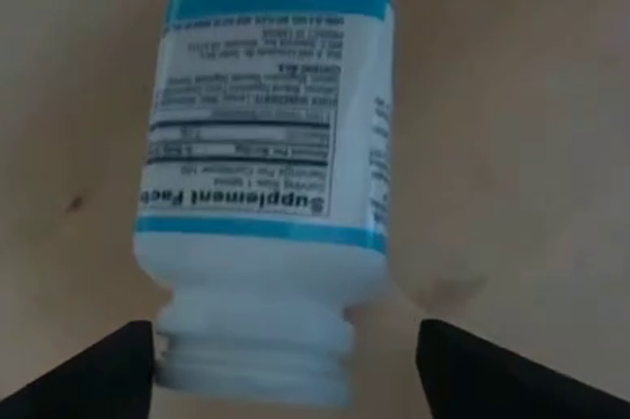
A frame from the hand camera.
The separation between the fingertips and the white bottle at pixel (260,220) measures 3.2cm.
